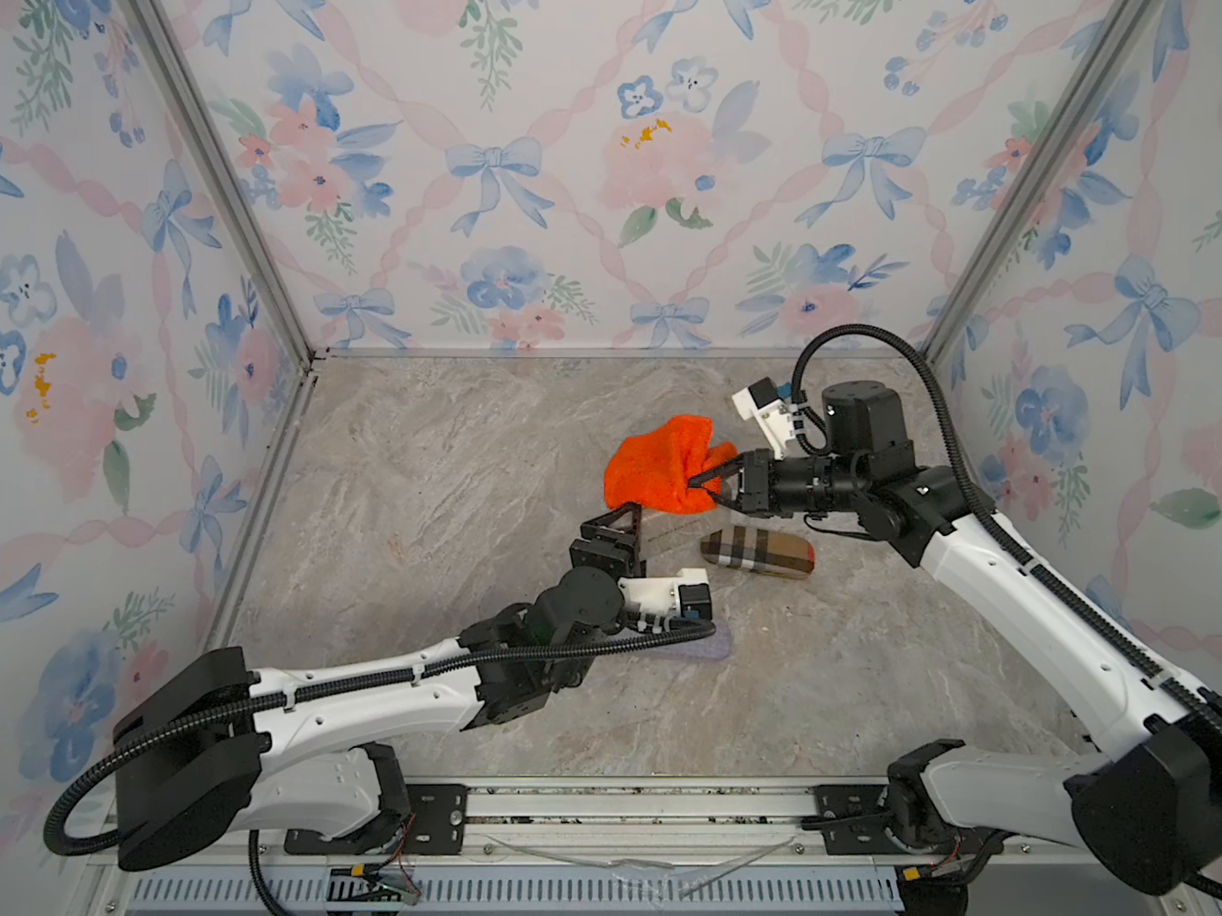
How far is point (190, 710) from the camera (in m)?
0.439
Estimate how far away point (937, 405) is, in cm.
55.8
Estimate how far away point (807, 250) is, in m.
1.107
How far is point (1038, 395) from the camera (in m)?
0.990
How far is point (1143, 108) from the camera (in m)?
0.810
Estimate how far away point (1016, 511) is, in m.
1.043
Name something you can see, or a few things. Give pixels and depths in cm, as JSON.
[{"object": "brown plaid eyeglass case", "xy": [764, 551], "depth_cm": 94.0}, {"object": "purple fabric eyeglass case", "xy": [717, 648], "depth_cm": 85.4}, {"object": "aluminium base rail", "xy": [653, 846], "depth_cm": 74.5}]
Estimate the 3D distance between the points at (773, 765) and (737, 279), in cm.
75.6
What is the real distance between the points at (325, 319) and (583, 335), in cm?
47.8
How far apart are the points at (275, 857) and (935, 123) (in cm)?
127.0
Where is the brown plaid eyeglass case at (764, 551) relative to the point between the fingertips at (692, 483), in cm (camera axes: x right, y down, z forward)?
13.7, 11.6, 19.8
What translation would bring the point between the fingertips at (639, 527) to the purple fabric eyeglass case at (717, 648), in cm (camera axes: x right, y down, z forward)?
11.0, 17.2, 9.4
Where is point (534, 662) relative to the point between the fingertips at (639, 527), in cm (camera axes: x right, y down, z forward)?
-10.9, 9.4, -16.9
